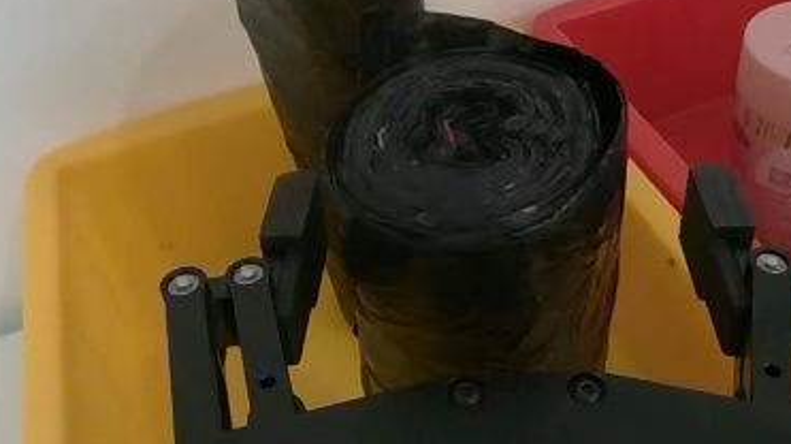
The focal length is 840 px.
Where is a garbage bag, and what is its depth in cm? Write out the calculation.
Position in the image: (474, 163)
Edges: (329, 202), (621, 202)
Size in pixels = 621 - 329 = 292 px
Physical size ≈ 5.0 cm
Depth = focal length * physical size / size in pixels = 840 * 5.0 / 292 = 14.4 cm
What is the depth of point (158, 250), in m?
0.314
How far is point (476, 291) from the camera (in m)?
0.123
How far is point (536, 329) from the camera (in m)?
0.144
